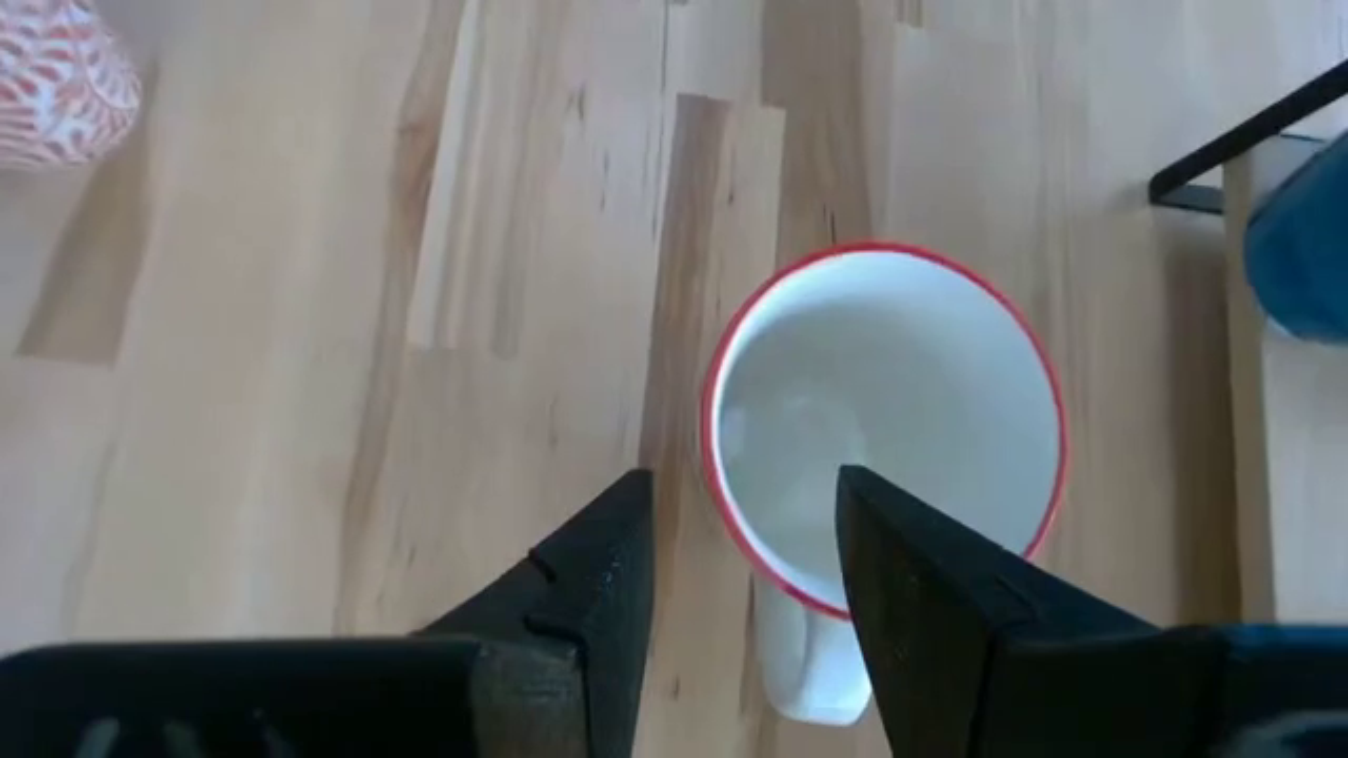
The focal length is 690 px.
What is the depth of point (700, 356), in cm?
25.6
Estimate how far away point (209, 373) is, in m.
0.24
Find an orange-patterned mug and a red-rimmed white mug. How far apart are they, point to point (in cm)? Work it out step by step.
Orange-patterned mug: at (68, 74), depth: about 21.1 cm
Red-rimmed white mug: at (881, 371), depth: about 19.4 cm
Gap in the image plane: about 26.5 cm
Depth gap = 21.1 - 19.4 = 1.7 cm
Distance = sqrt(gap in the image plane^2 + depth gap^2) = sqrt(26.5^2 + 1.7^2) = 26.6 cm
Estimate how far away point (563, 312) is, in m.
0.25
